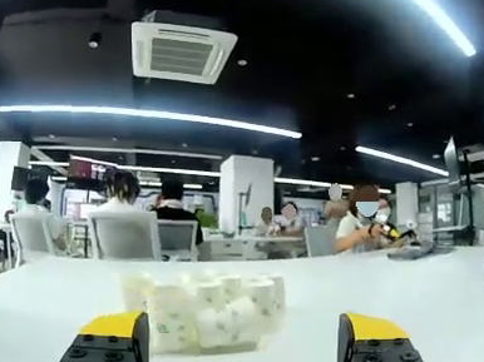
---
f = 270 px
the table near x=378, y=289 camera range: 2.0 feet
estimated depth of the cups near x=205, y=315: 1.1 feet
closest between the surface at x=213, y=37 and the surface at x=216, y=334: The surface at x=216, y=334
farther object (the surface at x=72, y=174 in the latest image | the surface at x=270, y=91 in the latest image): The surface at x=270, y=91 in the latest image
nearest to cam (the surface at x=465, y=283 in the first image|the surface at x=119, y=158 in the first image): The surface at x=465, y=283 in the first image
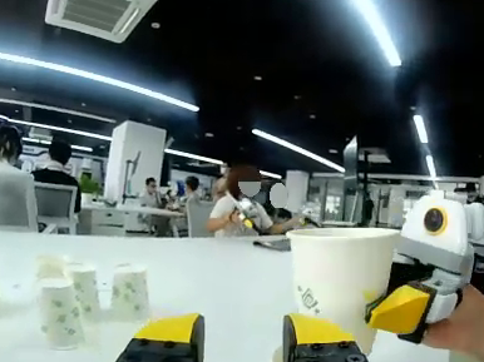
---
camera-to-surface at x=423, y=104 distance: 10.1 feet
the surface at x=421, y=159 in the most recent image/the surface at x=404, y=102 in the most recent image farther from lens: The surface at x=421, y=159 in the most recent image
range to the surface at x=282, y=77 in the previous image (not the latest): 9.9 feet
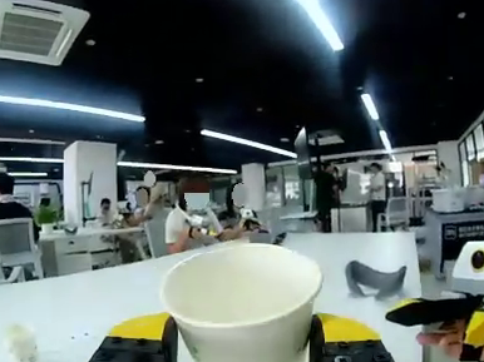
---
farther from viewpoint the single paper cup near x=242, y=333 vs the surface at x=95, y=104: The surface at x=95, y=104
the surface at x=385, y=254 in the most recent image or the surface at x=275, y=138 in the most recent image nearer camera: The surface at x=385, y=254 in the most recent image
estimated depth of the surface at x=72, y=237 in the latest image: 8.7 feet
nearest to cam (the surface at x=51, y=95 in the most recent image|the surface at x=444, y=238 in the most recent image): The surface at x=444, y=238 in the most recent image
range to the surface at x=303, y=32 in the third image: 8.1 feet
